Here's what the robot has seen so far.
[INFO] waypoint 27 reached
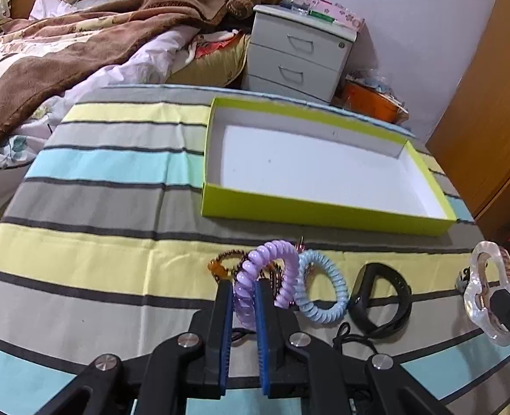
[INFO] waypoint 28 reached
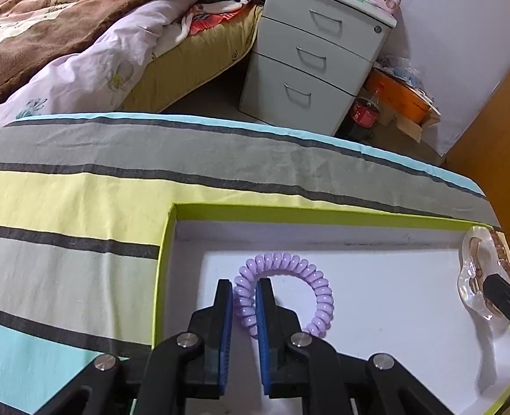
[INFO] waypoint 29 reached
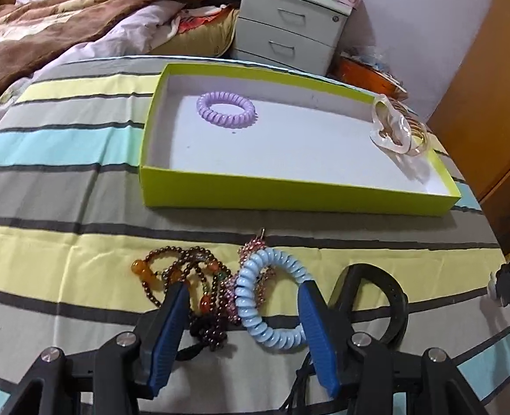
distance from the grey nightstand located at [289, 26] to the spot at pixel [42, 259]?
100.7 centimetres
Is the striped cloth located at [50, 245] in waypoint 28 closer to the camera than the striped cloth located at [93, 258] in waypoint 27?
yes
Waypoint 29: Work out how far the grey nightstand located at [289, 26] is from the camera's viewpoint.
81.2 centimetres
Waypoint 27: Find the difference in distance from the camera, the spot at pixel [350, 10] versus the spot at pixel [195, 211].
83.1 centimetres
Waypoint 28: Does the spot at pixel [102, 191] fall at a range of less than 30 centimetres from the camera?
yes
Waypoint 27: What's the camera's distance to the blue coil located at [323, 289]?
19.3 centimetres
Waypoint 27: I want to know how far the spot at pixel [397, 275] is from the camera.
20.3 centimetres
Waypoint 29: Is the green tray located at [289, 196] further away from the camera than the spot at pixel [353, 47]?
no
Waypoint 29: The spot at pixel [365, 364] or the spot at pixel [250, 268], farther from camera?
the spot at pixel [250, 268]
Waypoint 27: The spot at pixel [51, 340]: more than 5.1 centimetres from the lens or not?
yes
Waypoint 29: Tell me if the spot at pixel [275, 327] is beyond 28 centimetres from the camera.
no
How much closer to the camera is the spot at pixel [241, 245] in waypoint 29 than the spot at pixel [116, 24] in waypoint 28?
21.6 centimetres
